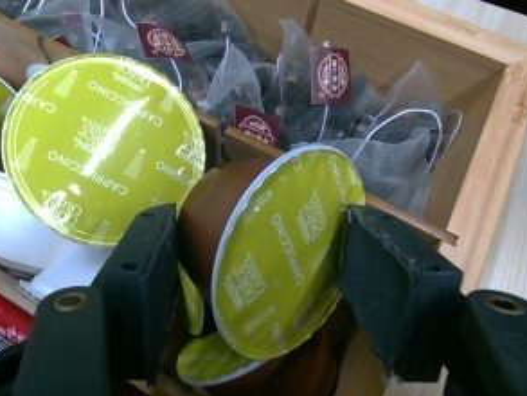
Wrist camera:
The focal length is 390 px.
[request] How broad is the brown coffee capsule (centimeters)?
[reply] 3.7cm
